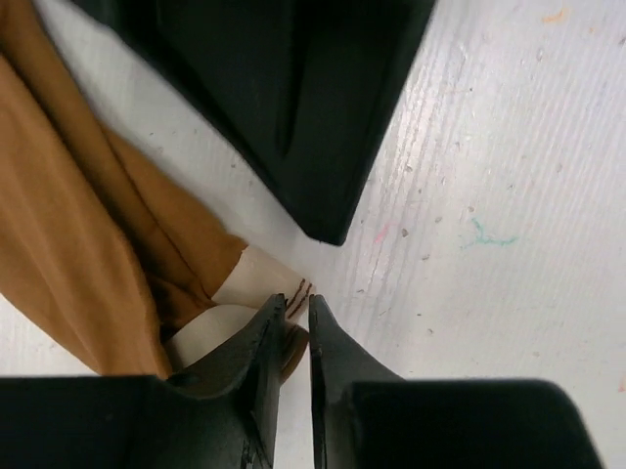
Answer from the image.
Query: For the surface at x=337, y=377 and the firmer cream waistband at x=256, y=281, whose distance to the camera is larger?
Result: The firmer cream waistband at x=256, y=281
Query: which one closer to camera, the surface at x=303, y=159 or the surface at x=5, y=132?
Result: The surface at x=303, y=159
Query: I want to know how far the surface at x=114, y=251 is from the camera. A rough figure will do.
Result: 14 cm
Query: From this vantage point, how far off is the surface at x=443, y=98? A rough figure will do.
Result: 16 cm
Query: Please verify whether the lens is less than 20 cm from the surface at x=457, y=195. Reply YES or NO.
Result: YES
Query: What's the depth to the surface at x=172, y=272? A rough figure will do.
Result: 15 cm
